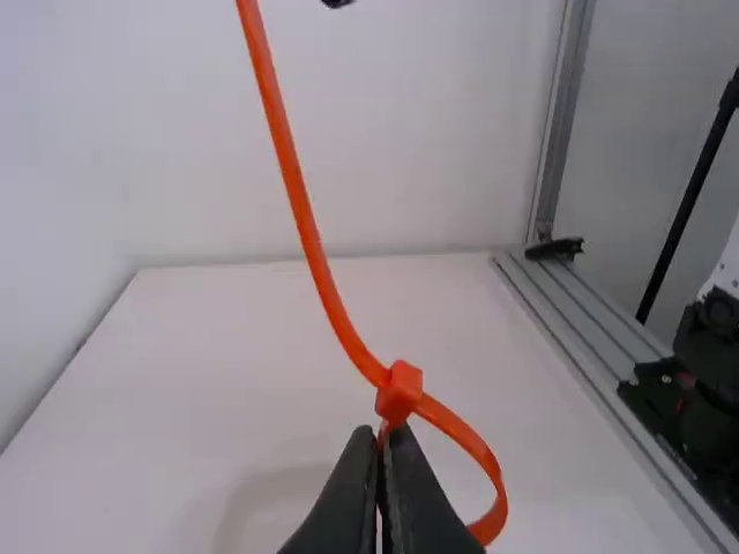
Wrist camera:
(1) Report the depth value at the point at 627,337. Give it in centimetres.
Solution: About 60.2 centimetres.
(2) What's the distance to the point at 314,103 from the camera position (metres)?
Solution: That's 0.764 metres.
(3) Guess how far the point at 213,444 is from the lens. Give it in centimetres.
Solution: About 48.5 centimetres.
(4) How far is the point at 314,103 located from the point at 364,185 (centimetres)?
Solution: The distance is about 16.8 centimetres.
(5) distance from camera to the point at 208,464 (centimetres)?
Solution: I'd estimate 46.3 centimetres.
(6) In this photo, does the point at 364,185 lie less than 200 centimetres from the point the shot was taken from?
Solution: yep
